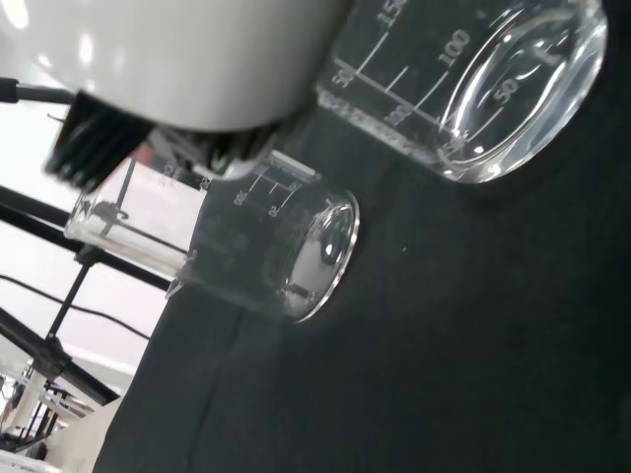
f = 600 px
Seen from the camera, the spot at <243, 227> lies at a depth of 25.2 cm.
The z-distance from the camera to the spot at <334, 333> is 21.3 cm.
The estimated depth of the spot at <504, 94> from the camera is 14.4 cm.
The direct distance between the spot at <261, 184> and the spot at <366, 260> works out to 7.3 cm.
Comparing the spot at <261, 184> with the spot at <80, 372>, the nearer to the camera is the spot at <261, 184>.
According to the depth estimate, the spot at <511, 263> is 14.6 cm from the camera.
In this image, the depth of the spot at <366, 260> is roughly 21.6 cm.
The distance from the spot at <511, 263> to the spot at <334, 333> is 8.4 cm.
